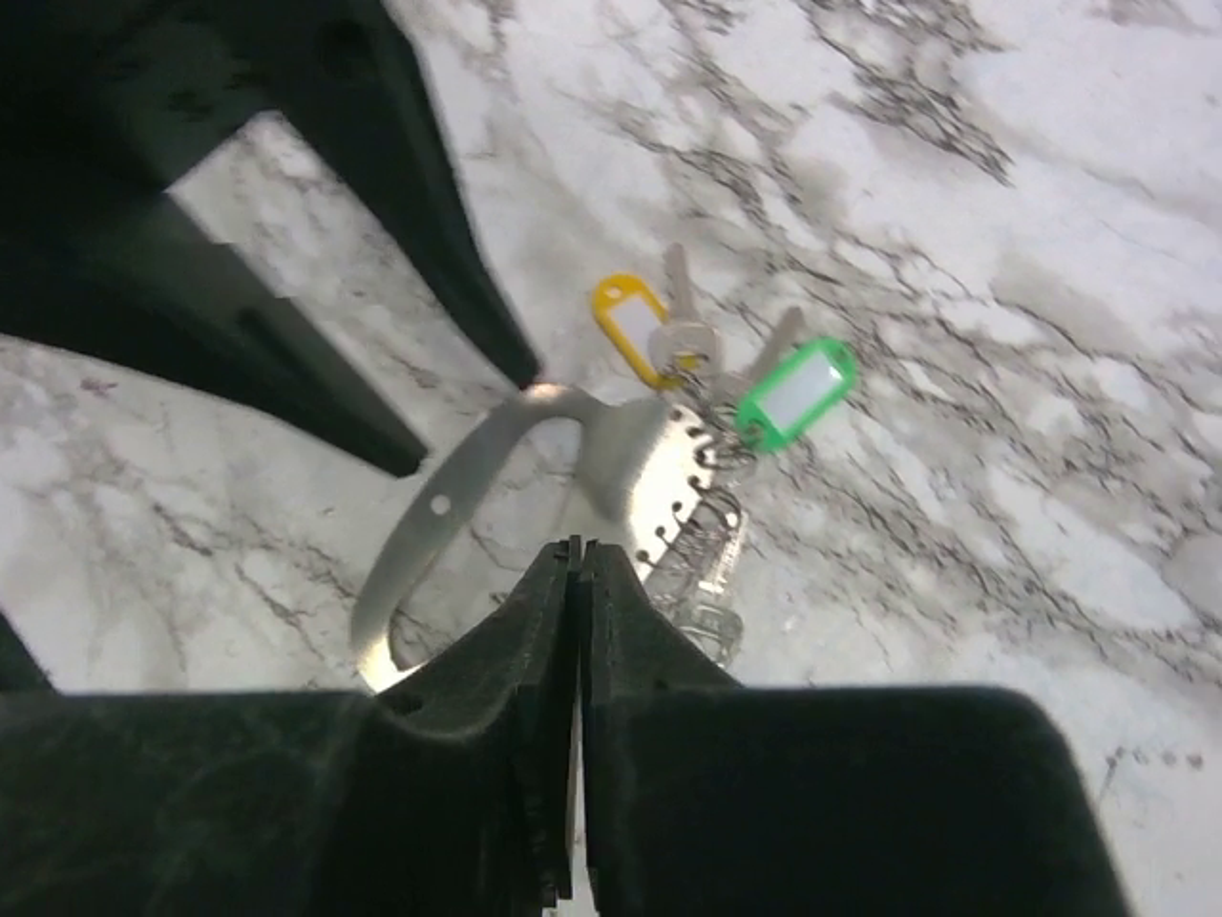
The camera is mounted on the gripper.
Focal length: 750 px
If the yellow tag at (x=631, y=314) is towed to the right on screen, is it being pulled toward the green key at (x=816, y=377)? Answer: yes
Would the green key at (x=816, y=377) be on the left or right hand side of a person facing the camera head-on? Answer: left
